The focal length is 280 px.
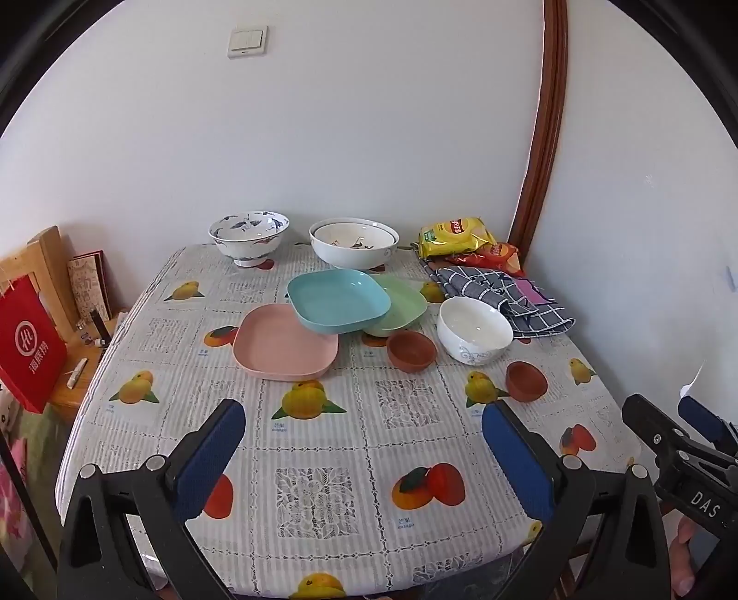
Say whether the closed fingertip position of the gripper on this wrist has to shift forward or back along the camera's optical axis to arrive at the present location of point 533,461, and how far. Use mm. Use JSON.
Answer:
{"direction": "back", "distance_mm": 63}

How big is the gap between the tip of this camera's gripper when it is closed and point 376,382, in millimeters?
243

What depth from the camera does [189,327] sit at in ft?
1.313

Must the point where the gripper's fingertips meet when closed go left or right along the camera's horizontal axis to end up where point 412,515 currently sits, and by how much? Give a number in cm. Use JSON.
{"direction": "right", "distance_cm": 4.8}

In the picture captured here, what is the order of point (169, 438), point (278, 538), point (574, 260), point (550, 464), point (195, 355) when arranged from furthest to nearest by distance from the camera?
point (574, 260) > point (195, 355) > point (169, 438) > point (278, 538) > point (550, 464)

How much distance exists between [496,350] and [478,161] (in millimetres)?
565

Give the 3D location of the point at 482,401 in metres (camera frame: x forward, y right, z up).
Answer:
(0.356, 0.163, -0.110)

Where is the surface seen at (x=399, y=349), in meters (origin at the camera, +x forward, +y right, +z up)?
(0.400, 0.049, -0.040)

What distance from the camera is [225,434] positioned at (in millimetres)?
84

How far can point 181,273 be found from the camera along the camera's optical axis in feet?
1.703

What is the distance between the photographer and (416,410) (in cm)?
33.7

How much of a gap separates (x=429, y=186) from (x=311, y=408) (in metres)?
0.619

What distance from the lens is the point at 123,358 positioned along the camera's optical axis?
12.71 inches

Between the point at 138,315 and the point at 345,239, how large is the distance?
1.615ft

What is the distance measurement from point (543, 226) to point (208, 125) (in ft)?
3.081

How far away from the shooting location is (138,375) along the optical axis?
30.8 centimetres

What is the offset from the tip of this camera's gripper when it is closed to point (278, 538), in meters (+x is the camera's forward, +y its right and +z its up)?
(0.068, -0.080, -0.167)

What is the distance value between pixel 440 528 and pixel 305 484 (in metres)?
0.145

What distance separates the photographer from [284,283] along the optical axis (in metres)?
0.523

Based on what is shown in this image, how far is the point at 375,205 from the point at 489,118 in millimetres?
412

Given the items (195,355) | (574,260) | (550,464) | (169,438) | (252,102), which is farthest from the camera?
(574,260)

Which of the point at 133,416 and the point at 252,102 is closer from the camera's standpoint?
the point at 133,416

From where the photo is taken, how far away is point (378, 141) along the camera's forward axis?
58.3 centimetres

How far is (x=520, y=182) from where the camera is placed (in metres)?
0.688

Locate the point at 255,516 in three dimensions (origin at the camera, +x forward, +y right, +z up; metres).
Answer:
(0.212, -0.105, -0.187)

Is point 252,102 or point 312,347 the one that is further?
point 252,102

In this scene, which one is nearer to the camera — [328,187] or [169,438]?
[169,438]
